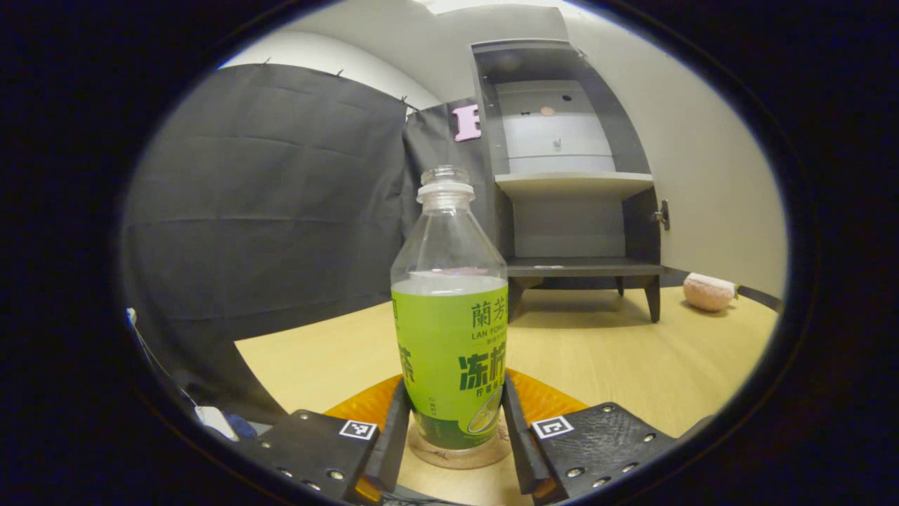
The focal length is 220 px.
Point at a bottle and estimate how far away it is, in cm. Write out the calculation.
Location: (447, 271)
Edges: (393, 307), (507, 307)
Size in pixels = 507 - 393 = 114 px
True size ≈ 5.0 cm
Depth = focal length · true size / size in pixels = 220 · 5.0 / 114 = 9.6 cm
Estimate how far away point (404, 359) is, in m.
0.10
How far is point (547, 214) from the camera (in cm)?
39.7
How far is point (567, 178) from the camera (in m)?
0.23
